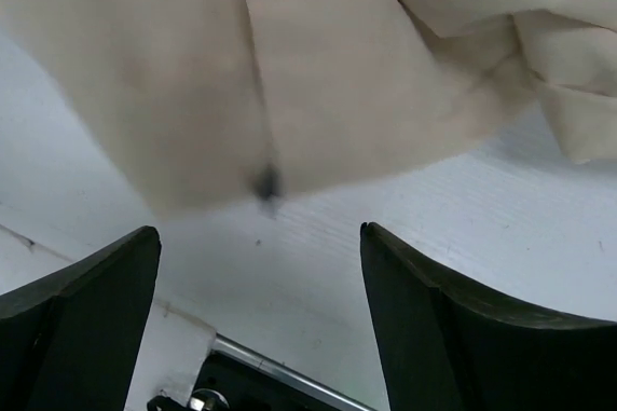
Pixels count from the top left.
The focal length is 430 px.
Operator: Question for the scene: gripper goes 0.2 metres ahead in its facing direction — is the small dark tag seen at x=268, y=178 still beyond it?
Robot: No
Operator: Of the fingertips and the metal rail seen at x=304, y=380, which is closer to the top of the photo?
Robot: The fingertips
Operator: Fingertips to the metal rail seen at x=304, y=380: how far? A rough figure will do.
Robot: 0.17 metres
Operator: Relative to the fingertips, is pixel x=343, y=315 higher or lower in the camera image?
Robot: Lower
